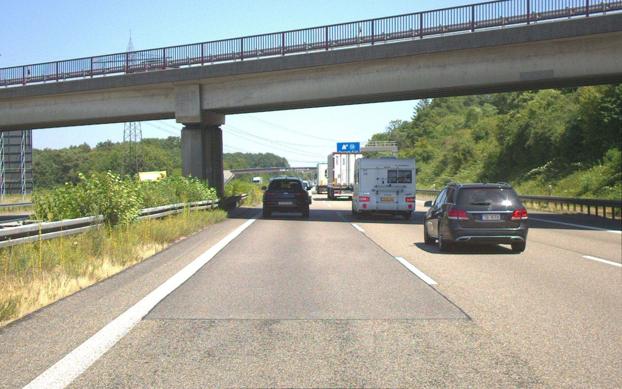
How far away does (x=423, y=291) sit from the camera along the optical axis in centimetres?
1531

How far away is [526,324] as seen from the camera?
1202 cm

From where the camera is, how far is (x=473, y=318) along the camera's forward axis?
40.7 ft

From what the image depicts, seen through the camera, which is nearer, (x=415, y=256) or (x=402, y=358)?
(x=402, y=358)

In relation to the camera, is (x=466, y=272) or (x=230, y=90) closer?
(x=466, y=272)

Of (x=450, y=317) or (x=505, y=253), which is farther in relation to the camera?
(x=505, y=253)

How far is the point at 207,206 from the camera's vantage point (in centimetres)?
3784

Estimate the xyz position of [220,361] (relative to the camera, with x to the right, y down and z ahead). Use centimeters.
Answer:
(-76, 144, 945)

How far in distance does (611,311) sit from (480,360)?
4.14m

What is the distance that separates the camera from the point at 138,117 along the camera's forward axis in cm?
5810

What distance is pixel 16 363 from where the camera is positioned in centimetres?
923

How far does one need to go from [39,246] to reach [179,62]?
32.8 metres

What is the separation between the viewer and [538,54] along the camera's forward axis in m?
37.8

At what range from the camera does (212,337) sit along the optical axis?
35.3ft

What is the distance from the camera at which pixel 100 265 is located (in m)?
19.3

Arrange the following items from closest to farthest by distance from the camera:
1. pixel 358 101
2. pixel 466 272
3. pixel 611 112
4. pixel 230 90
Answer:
pixel 466 272
pixel 230 90
pixel 358 101
pixel 611 112

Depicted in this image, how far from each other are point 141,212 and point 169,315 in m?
13.7

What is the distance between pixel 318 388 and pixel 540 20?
101ft

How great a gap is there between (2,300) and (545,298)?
688 cm

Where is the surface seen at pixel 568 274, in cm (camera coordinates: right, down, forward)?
(427, 136, 1822)

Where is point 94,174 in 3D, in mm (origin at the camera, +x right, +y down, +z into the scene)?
(-4825, -367, 24934)

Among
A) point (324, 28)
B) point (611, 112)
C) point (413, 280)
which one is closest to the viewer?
point (413, 280)

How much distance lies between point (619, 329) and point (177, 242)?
16.8 meters
